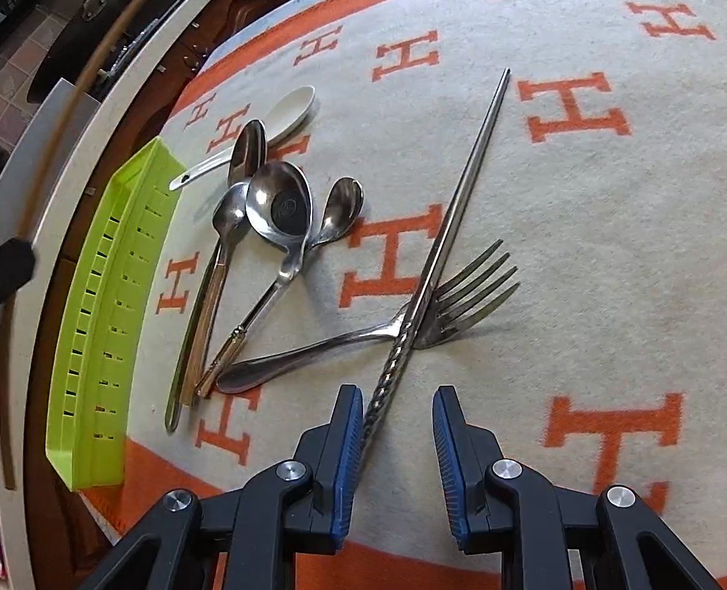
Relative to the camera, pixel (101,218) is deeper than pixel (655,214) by 224 mm.
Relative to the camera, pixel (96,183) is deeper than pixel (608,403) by 308 mm.
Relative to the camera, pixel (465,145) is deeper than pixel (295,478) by 87 mm.
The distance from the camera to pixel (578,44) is 148 mm.
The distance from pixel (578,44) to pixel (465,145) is 98 mm.
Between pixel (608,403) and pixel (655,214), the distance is 73 mm.
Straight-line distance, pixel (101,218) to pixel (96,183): 133 mm.
